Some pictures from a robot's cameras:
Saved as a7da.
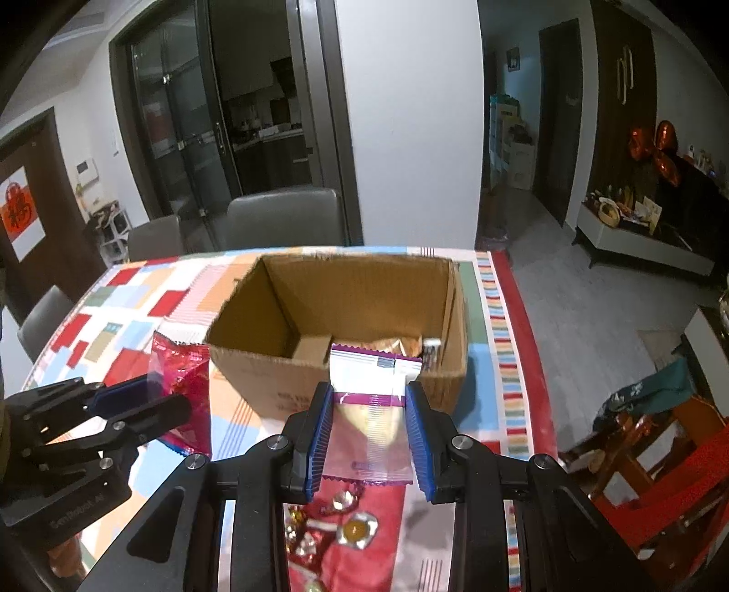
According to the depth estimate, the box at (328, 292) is 34.8 cm from the camera.
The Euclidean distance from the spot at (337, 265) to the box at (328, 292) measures 4.4 cm.
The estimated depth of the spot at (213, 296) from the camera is 54.6 cm.
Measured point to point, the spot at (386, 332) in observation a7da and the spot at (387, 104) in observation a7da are 109.8 cm apart.
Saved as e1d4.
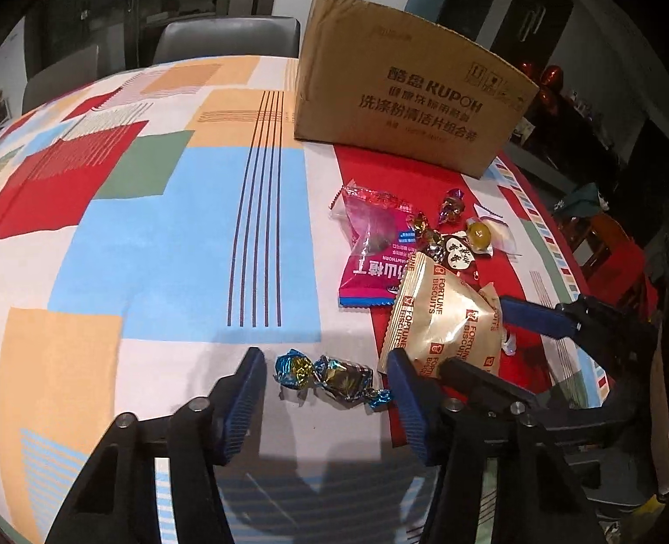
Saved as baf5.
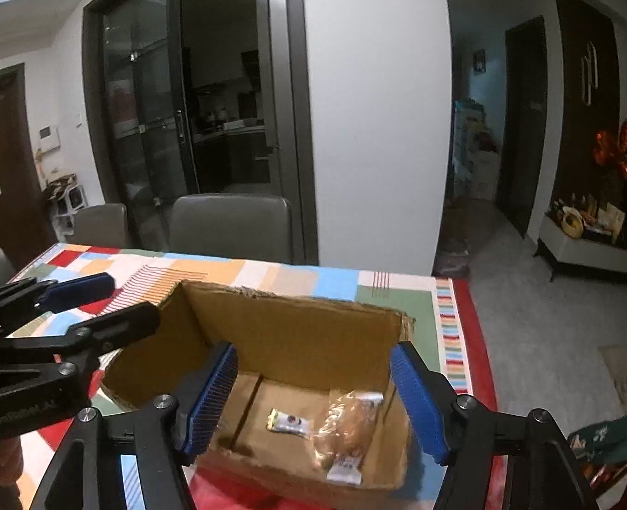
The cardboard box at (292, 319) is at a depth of 26.1 cm.
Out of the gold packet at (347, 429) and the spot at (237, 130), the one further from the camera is the spot at (237, 130).
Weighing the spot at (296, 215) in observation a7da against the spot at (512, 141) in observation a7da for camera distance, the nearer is the spot at (296, 215) in observation a7da.
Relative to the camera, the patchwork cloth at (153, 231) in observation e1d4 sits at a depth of 14.9 cm.
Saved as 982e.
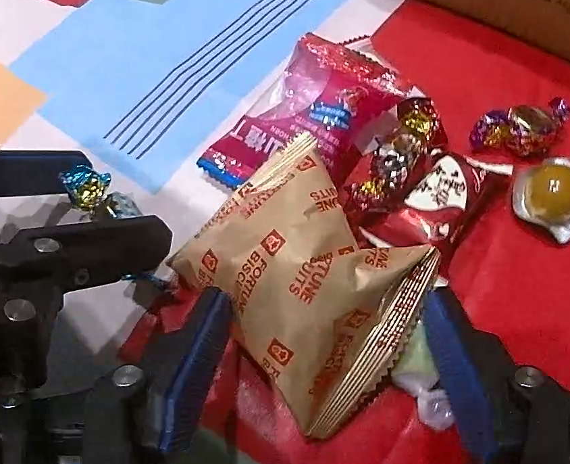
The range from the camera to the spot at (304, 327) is 11.1 cm.
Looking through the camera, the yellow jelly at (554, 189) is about 14.1 cm away.
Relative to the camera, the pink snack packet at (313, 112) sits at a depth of 15.2 cm.
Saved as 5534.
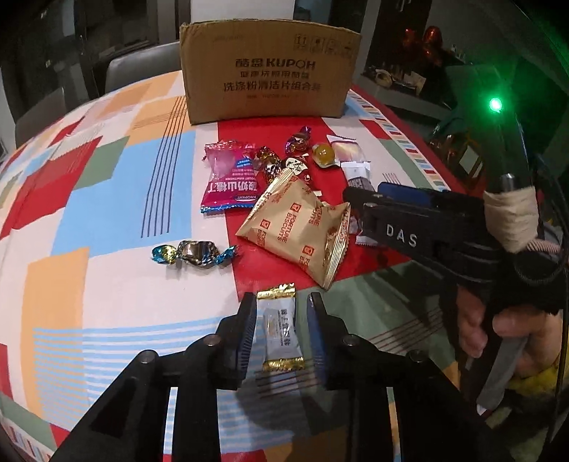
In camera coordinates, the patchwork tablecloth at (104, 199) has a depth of 18.8 cm.
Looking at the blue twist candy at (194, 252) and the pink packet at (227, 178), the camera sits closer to the blue twist candy.
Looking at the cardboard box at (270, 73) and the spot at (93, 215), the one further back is the cardboard box at (270, 73).
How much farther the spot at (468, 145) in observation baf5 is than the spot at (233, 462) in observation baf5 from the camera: 279.0 cm.
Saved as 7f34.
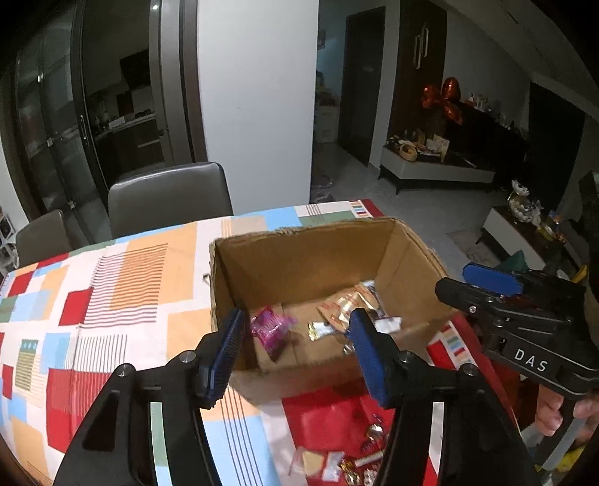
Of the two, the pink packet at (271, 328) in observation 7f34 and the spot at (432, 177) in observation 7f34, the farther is the spot at (432, 177) in observation 7f34.
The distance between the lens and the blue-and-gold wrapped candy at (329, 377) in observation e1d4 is 11.1 cm.
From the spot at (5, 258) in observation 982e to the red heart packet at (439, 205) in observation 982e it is 13.3 cm.
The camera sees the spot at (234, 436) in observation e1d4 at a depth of 6.9 cm.
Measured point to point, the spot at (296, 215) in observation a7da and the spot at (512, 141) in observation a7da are 314.1 cm apart.
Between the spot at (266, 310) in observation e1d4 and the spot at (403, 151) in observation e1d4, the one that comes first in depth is the spot at (266, 310) in observation e1d4.
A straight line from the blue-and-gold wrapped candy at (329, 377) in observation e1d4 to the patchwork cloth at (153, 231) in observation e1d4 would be 14.5 cm long.
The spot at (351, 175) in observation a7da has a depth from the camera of 124.0 cm.
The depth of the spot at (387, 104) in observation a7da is 96.5 cm.
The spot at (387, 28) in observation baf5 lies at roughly 84.9 cm from the camera.
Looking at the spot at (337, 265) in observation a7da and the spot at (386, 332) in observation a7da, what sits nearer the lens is the spot at (337, 265) in observation a7da.
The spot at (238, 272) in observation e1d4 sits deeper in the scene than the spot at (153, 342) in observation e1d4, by 3.5 cm.
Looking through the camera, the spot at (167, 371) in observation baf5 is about 25.3 cm away.
